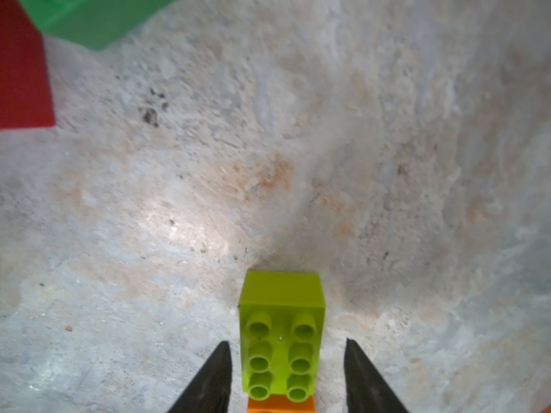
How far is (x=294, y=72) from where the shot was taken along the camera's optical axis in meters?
0.08

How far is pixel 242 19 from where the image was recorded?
0.246 feet

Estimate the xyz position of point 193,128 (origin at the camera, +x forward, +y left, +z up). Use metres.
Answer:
(0.086, 0.029, 0.026)

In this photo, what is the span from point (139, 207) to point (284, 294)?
67 millimetres

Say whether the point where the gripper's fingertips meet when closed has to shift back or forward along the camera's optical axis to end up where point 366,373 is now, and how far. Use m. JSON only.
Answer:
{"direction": "back", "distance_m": 0.024}

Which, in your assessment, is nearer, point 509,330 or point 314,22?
point 314,22

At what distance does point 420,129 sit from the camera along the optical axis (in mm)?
82

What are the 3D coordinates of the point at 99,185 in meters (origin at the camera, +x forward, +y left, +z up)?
(0.094, 0.069, 0.007)

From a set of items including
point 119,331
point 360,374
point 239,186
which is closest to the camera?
point 360,374

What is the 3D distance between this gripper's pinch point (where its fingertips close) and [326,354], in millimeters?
37

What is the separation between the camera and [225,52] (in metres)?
0.08

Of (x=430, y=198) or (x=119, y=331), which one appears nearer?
(x=430, y=198)

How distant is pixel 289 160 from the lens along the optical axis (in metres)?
0.09

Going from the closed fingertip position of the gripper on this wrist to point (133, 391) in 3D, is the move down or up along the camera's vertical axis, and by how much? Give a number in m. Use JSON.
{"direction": "down", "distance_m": 0.045}

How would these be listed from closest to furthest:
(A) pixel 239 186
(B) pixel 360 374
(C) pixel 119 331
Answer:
(B) pixel 360 374 → (A) pixel 239 186 → (C) pixel 119 331

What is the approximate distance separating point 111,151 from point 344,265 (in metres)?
0.10

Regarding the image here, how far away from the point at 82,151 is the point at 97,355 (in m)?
0.10

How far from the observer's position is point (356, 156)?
0.283 ft

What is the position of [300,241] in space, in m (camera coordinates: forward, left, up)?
(0.098, -0.011, -0.014)

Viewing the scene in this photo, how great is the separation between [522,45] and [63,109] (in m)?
0.15

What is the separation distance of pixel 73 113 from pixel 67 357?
0.12m

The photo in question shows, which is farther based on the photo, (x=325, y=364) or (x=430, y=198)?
(x=325, y=364)

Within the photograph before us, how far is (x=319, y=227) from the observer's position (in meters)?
0.10

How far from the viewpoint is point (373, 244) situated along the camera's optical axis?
0.10 metres

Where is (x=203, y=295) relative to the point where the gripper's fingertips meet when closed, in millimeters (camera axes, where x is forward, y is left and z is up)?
(15, 38, 16)

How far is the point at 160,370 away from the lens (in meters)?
0.13

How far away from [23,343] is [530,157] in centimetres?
24.7
